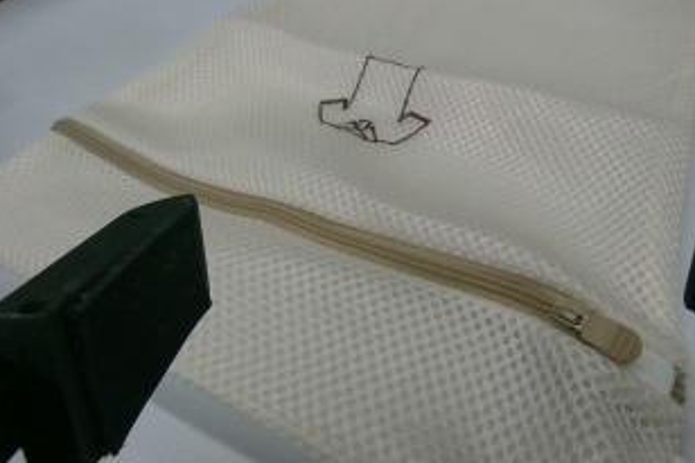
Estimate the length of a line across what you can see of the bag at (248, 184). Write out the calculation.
Actual span: about 30.3 cm
Endpoints: (10, 162), (677, 224)
Span in the image = sqrt((677 - 10)^2 + (224 - 162)^2) = 670 px
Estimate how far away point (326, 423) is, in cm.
14.6
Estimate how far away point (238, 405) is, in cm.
15.0
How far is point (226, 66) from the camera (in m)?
0.278
